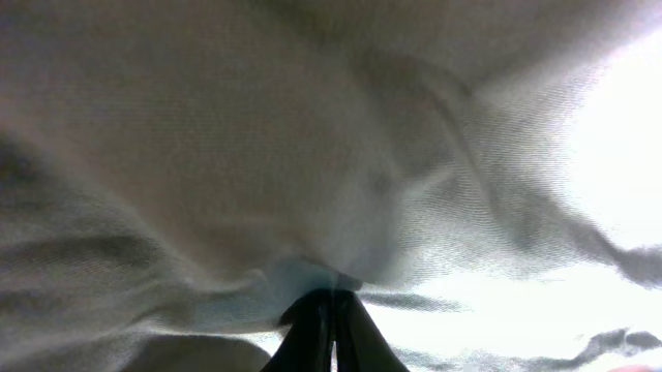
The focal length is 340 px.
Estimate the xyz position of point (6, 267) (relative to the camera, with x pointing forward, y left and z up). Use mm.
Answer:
(66, 65, -16)

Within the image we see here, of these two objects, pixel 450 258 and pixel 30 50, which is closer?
pixel 30 50

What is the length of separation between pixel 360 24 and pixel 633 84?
7.2cm

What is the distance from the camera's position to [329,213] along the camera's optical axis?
0.261ft

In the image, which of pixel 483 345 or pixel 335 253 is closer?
pixel 335 253

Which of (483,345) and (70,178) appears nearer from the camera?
(70,178)

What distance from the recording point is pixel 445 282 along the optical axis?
101mm

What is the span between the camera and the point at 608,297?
0.129m

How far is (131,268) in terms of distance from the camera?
0.245 ft

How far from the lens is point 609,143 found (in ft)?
0.294

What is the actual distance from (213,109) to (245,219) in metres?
0.025

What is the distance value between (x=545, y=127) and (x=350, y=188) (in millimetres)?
51

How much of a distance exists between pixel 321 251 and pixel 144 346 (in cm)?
5.4

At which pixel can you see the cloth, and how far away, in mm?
(259, 155), 70 mm

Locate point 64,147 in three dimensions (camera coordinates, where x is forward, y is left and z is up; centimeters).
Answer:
(6.0, 4.9, 0.7)

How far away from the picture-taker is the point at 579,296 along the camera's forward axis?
12.4cm

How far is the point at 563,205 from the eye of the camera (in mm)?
96

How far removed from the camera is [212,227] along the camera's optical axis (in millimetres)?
75
